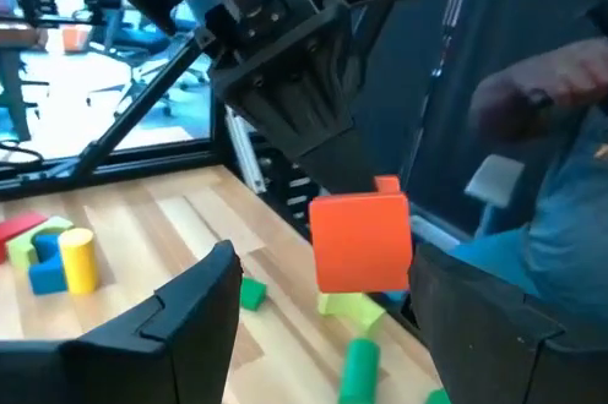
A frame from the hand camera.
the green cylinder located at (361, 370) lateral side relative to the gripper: right
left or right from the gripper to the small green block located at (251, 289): left
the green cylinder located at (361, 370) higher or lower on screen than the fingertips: lower
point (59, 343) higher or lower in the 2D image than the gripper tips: lower
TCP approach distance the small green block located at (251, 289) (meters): 0.254
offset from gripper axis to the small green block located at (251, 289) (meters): 0.047 left, then 0.175 down
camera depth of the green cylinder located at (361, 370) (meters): 0.327
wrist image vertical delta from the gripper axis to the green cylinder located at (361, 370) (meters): 0.192 down
